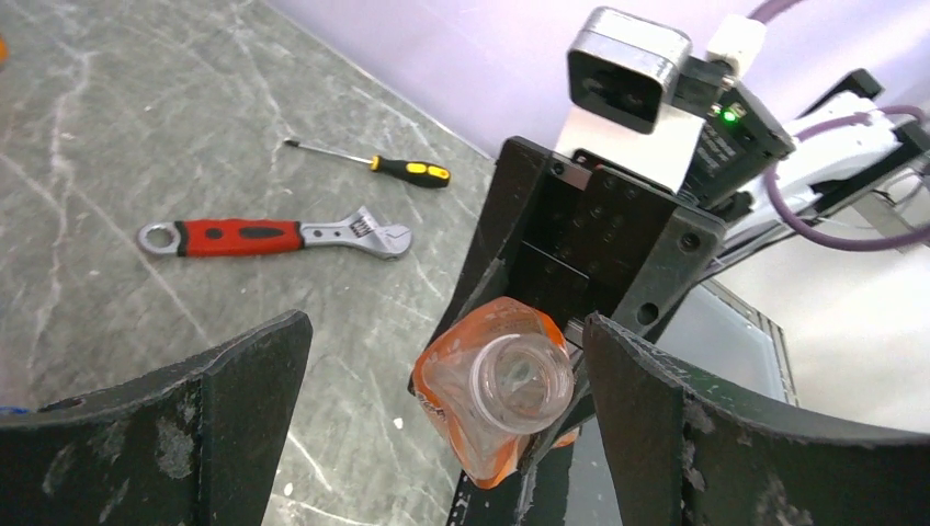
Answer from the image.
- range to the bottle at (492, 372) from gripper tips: 25 millimetres
